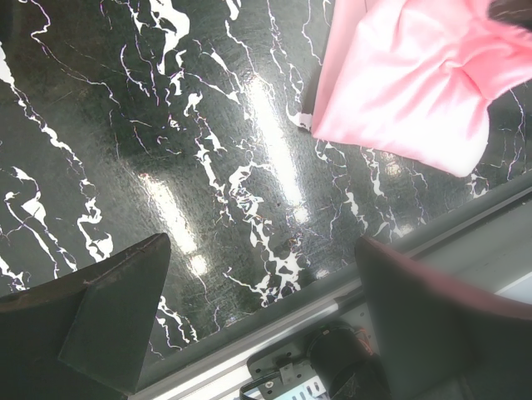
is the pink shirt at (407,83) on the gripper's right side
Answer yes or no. Yes
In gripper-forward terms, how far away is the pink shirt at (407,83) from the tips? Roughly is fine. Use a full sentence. The pink shirt at (407,83) lies ahead of the gripper tips, along the gripper axis, by 193 millimeters.
